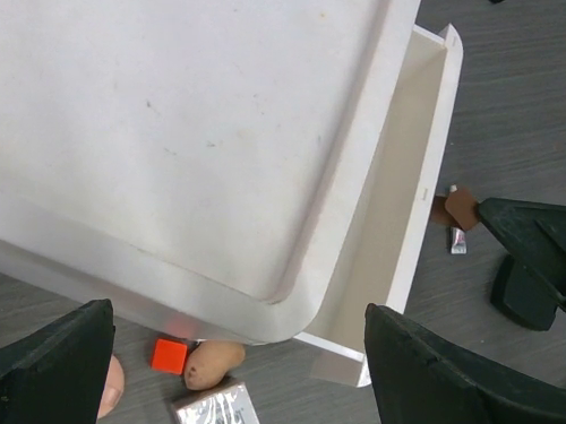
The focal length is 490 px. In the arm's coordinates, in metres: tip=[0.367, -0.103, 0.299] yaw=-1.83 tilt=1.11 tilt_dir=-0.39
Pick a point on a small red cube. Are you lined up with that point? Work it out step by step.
Small red cube: at (170, 351)
Spot straight below the gripper: (219, 317)
Error right in the picture ≈ 0.007 m, ignoring height (the point only appears left of the landing spot because of the viewpoint)
Error up in the picture ≈ -0.007 m
Picture right, in the arm's axes = (cos(yaw), sin(yaw)) = (cos(-1.83), sin(-1.83)) = (-0.256, -0.967)
Picture up, in the arm's axes = (-sin(yaw), cos(yaw)) = (0.967, -0.256)
Move = error right × picture right + error up × picture up = 0.007 × (-0.256, -0.967) + (-0.007) × (0.967, -0.256) = (-0.009, -0.005) m
Goal = tip + move = (0.367, -0.103) + (-0.009, -0.005) = (0.358, -0.108) m
Length of the move = √((-0.009)² + (-0.005)²) = 0.010 m
Lined up (within 0.02 m)? 0.010 < 0.02, so yes
